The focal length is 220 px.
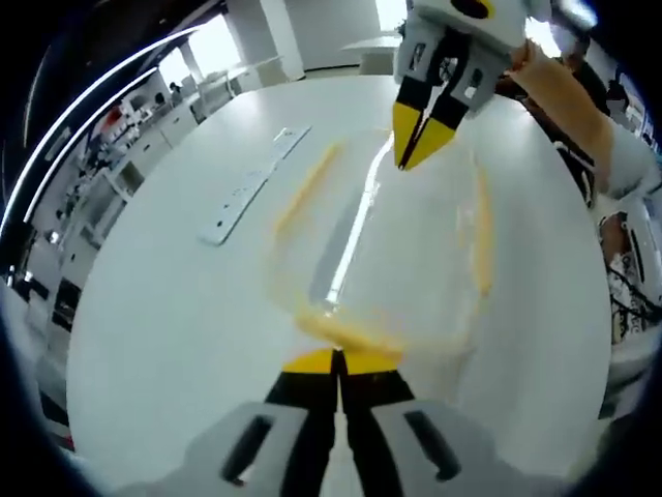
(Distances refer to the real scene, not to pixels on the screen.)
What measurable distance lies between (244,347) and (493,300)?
0.814ft

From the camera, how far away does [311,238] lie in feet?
0.794

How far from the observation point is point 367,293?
0.197 meters

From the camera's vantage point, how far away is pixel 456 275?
0.187 meters

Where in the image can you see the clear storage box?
[383,249]

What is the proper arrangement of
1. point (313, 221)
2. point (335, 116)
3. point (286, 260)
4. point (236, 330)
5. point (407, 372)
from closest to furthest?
1. point (407, 372)
2. point (236, 330)
3. point (286, 260)
4. point (313, 221)
5. point (335, 116)

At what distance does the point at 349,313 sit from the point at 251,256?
0.134 m

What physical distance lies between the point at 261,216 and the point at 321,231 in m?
0.092

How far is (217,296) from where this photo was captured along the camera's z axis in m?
0.225

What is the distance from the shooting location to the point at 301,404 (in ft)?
0.190

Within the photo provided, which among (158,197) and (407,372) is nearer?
(407,372)

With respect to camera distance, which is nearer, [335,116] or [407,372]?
[407,372]

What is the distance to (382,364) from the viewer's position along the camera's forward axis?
3.32 inches

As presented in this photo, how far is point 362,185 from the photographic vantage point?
27.2cm

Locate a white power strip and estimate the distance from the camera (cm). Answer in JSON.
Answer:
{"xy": [250, 186], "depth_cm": 32.0}

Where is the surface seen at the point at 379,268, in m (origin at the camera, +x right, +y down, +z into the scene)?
(0.042, 0.019, 0.208)

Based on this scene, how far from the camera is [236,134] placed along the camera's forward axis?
0.475 metres

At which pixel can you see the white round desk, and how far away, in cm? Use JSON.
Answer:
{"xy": [155, 312], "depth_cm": 23.0}

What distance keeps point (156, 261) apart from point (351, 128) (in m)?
0.426

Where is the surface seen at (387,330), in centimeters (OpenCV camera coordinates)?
(4.4, 7.0, 17.5)
